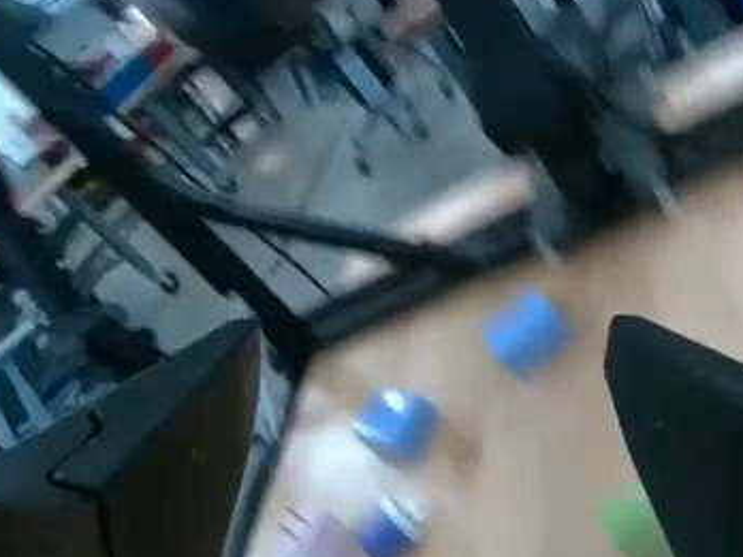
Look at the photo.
<question>The blue plug block at pixel column 530, row 329 doesn't move, so does the green charger block at pixel column 628, row 521 have to travel farther from the camera or closer to the camera to get to it?</question>
<answer>farther</answer>
<question>Considering the gripper fingers open to 0.03 metres, is the blue plug block at pixel column 530, row 329 too wide to fit between them?</question>
<answer>Yes</answer>
<question>In the displayed image, does the green charger block at pixel column 628, row 521 lie down or up relative to the blue plug block at pixel column 530, row 329?</question>
<answer>down</answer>
<question>Which way must the blue plug block at pixel column 530, row 329 move to be centred horizontally in the photo, right or left?</question>
<answer>left</answer>
